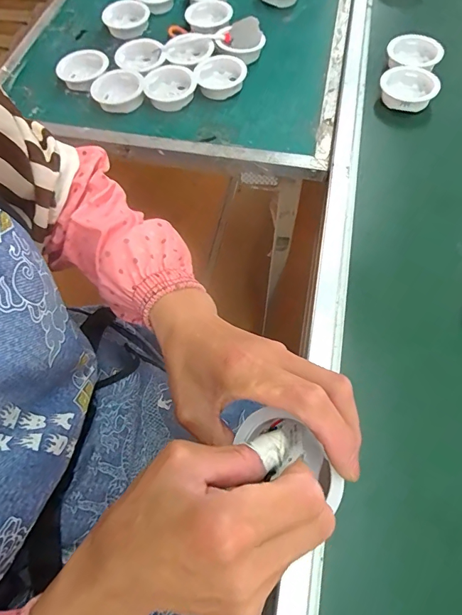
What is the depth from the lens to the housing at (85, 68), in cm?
58.4
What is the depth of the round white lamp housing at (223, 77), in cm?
56.8
